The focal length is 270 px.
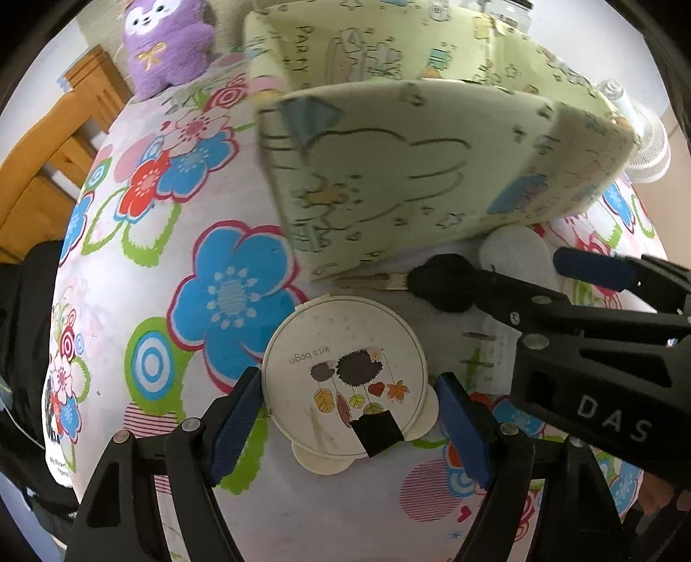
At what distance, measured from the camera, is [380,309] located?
120 mm

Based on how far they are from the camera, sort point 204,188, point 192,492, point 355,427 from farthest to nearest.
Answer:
point 204,188
point 355,427
point 192,492

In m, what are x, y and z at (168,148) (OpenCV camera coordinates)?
(-0.159, -0.135, 0.165)

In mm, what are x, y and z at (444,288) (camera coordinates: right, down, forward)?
(48, -7, 125)

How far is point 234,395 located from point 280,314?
47 mm

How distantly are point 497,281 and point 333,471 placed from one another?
0.107 meters

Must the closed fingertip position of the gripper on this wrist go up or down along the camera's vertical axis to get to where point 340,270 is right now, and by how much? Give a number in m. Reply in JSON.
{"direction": "up", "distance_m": 0.049}

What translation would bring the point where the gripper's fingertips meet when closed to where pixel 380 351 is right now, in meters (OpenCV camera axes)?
(0.014, -0.013, -0.017)

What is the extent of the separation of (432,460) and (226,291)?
5.26 inches

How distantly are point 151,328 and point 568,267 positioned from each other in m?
0.252

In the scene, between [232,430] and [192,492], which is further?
[232,430]

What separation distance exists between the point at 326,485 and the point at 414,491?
0.043m

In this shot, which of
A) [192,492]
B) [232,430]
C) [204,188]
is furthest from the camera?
[204,188]

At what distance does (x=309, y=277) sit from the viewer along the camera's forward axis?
130 millimetres

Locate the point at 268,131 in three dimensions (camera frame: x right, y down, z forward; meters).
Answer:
(-0.016, -0.034, 0.044)

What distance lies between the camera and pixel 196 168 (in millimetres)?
154

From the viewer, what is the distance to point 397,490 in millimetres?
103

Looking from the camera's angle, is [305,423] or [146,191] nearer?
[305,423]

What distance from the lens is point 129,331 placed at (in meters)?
0.123

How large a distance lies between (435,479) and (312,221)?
12.7cm

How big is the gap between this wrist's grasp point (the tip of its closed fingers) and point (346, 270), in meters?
0.050

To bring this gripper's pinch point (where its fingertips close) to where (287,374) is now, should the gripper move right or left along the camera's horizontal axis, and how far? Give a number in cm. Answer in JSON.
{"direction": "left", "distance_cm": 2.6}

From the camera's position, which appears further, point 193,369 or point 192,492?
point 193,369

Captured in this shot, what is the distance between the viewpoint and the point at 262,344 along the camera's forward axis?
12.2 cm

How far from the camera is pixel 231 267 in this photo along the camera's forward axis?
13.2cm

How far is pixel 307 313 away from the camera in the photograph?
120mm

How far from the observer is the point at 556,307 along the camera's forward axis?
0.066 metres
